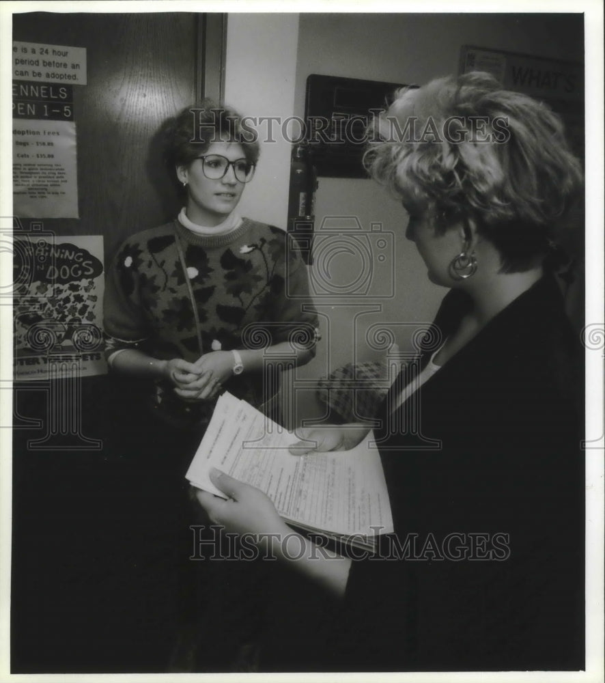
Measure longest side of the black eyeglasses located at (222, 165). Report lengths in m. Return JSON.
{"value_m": 0.13}

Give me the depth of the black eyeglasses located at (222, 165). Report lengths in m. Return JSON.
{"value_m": 2.19}

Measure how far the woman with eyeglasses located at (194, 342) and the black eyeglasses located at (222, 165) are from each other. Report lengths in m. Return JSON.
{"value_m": 0.39}

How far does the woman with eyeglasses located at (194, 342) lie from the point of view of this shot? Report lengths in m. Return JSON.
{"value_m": 2.20}

